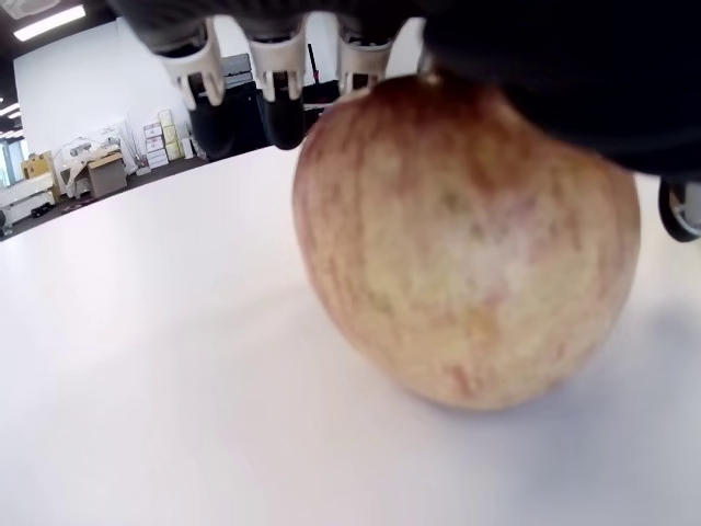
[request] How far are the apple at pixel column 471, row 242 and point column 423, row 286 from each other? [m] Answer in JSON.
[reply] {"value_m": 0.010}
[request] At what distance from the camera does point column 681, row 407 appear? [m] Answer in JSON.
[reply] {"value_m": 0.078}
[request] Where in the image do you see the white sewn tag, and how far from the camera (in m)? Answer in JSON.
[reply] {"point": null, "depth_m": null}
